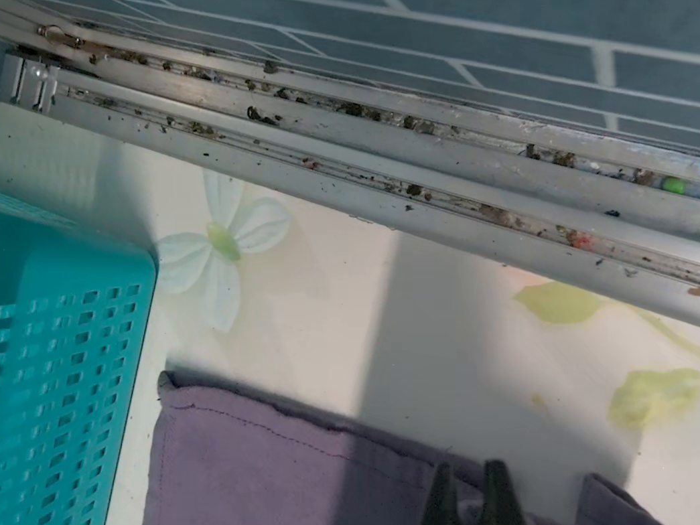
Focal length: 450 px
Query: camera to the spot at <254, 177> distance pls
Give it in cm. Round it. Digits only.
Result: 31
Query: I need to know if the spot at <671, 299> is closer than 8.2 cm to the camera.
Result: nope
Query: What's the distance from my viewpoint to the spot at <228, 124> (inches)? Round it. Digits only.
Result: 13
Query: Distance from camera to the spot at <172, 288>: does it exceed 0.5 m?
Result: nope
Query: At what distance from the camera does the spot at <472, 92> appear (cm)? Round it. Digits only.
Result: 22
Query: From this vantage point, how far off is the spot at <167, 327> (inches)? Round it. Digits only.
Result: 13
